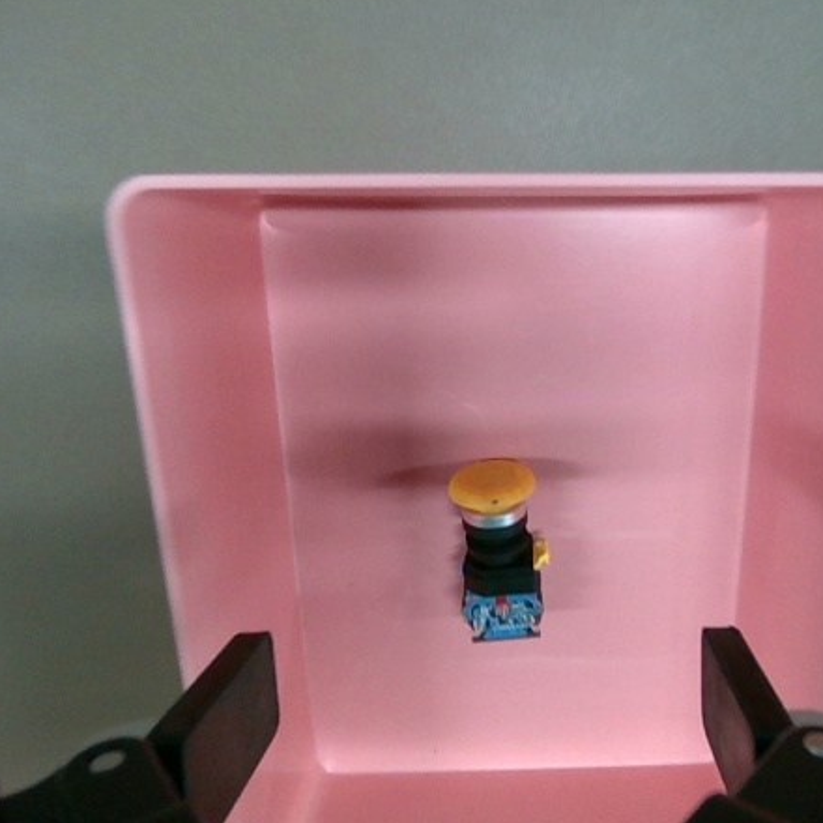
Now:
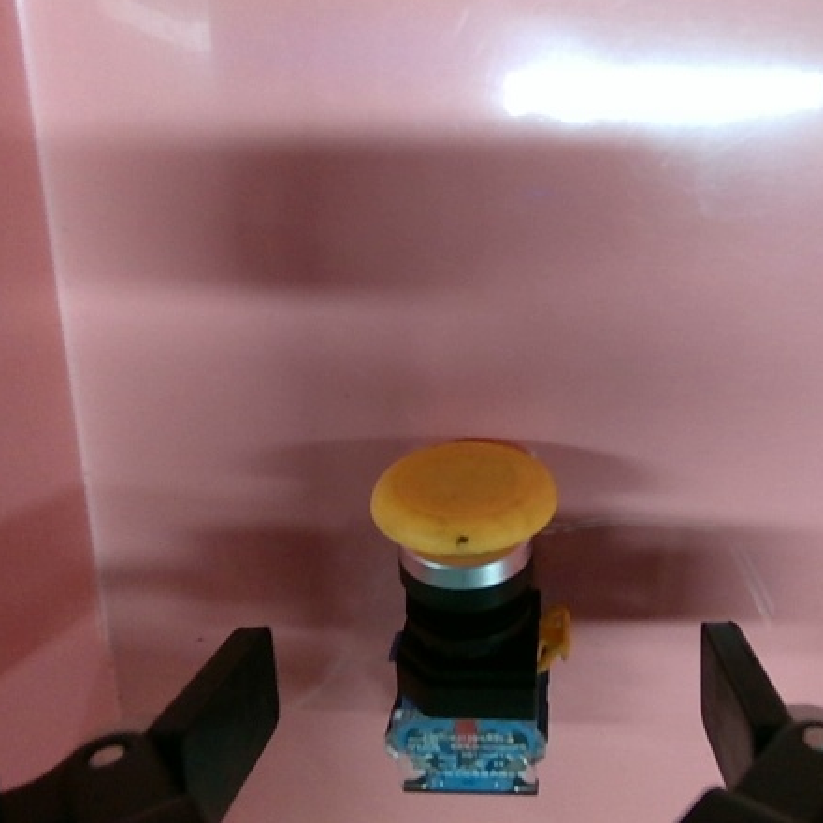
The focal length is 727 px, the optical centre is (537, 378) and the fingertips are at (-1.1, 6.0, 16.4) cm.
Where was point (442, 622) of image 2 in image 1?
[485, 547]
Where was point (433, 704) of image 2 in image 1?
[483, 589]
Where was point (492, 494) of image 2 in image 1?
[505, 482]
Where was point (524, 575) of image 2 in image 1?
[523, 520]
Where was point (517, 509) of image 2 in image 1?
[518, 487]
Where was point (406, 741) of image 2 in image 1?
[472, 612]
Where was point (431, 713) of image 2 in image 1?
[483, 595]
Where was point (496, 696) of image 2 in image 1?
[515, 581]
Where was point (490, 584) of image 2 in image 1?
[508, 524]
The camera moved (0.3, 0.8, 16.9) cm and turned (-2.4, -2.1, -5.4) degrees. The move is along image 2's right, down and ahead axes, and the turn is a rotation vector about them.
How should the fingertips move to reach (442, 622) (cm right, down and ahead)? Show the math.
Match in image 1: (485, 547)
Lens distortion: small
Without the rotation = (485, 547) rotated by (2.4, 2.1, 5.4) degrees = (498, 511)
Parallax in y = 511 - 622 = -111 px
Pixels from centre = 511 - 378 = 133 px
Depth = (focal length * move down - pixels from centre * move ahead) / parallax = (727 * 0.8 - 133 * 16.9) / (-111) = (581.6 - 2247.7) / (-111) = -1666.1 / (-111) = 15.0 cm
Right of the camera = (x - centre x) * depth / focal length = (442 - 537) * 15.0 / 727 = -2.0 cm
Down from the camera = (y - centre y) * depth / focal length = (622 - 378) * 15.0 / 727 = 5.0 cm
Offset = (right, down, depth) - fingertips = (-2.0, 5.0, 15.0) - (-1.1, 6.0, 16.4) = (-0.9, -1.0, -1.4) cm
Between the fingers? maybe
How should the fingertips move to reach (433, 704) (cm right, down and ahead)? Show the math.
Match in image 1: (483, 589)
Lens distortion: small
Without the rotation = (483, 589) rotated by (2.4, 2.1, 5.4) degrees = (492, 551)
Parallax in y = 551 - 704 = -153 px
Pixels from centre = 551 - 378 = 173 px
Depth = (focal length * move down - pixels from centre * move ahead) / parallax = (727 * 0.8 - 173 * 16.9) / (-153) = (581.6 - 2923.7) / (-153) = -2342.1 / (-153) = 15.3 cm
Right of the camera = (x - centre x) * depth / focal length = (433 - 537) * 15.3 / 727 = -2.2 cm
Down from the camera = (y - centre y) * depth / focal length = (704 - 378) * 15.3 / 727 = 6.9 cm
Offset = (right, down, depth) - fingertips = (-2.2, 6.9, 15.3) - (-1.1, 6.0, 16.4) = (-1.1, 0.9, -1.1) cm
Between the fingers? yes
